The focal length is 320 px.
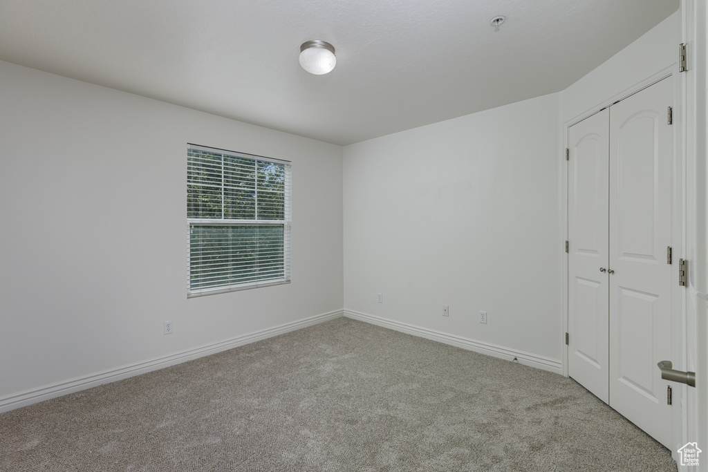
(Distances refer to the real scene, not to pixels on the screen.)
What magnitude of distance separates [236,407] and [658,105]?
135 inches

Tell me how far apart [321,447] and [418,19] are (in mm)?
2575

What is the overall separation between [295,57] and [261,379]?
2602 mm

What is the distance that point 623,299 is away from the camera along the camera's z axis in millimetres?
2219

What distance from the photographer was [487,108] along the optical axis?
129 inches

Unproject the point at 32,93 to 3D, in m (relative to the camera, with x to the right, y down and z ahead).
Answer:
(-2.43, -1.08, 2.44)

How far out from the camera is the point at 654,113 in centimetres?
198

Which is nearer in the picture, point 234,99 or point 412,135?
point 234,99

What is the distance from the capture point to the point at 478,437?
2018mm

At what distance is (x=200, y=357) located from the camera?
10.9 feet

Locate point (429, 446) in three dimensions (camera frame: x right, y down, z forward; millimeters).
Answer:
(450, 1260, 1938)

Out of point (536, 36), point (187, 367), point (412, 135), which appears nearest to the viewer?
point (536, 36)

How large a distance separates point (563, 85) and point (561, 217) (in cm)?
112

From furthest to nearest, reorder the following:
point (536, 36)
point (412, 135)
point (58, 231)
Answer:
point (412, 135), point (58, 231), point (536, 36)

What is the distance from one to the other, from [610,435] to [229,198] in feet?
12.4

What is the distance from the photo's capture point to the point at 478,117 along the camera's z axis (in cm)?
338

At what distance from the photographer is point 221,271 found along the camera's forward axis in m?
3.55

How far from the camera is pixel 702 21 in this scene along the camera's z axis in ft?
2.13

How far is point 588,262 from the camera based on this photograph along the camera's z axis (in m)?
2.57

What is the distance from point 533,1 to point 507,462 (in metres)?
2.51

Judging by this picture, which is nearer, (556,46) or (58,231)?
(556,46)

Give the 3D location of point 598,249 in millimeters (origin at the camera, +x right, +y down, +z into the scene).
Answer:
(1859, 100, 2457)

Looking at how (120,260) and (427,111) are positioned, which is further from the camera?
(427,111)
